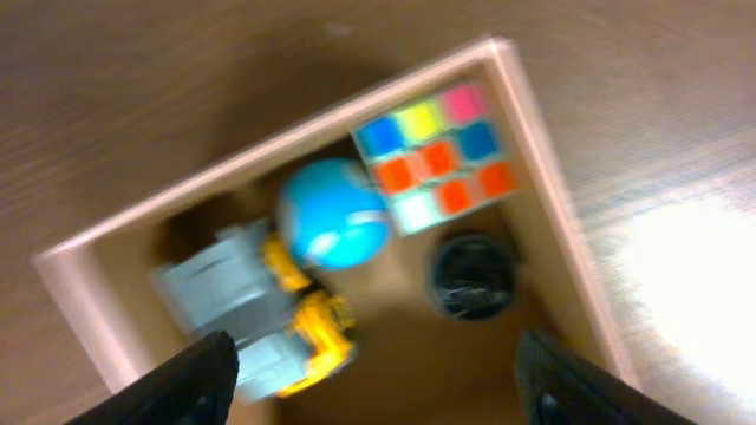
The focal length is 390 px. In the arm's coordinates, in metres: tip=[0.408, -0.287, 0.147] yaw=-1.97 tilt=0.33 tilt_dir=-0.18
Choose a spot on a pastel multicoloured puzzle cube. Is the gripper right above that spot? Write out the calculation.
Pastel multicoloured puzzle cube: at (431, 146)
Where the gripper would land: (395, 236)
Gap right in the picture ≈ 0.017 m
Gap up in the picture ≈ 0.054 m
Picture right, in the arm's axes = (cos(yaw), sin(yaw)) = (cos(-1.97), sin(-1.97)) = (-0.389, -0.921)
Picture up, in the arm's axes = (-sin(yaw), cos(yaw)) = (0.921, -0.389)
Move = gap right * picture right + gap up * picture up = 0.017 * (-0.389, -0.921) + 0.054 * (0.921, -0.389) = (0.043, -0.037) m
Goal = tip + move = (0.408, -0.287) + (0.043, -0.037) = (0.451, -0.324) m
Length of the move = sqrt(0.043^2 + (-0.037)^2) = 0.057 m
Lined up (within 0.02 m)? 0.057 >= 0.02, so no
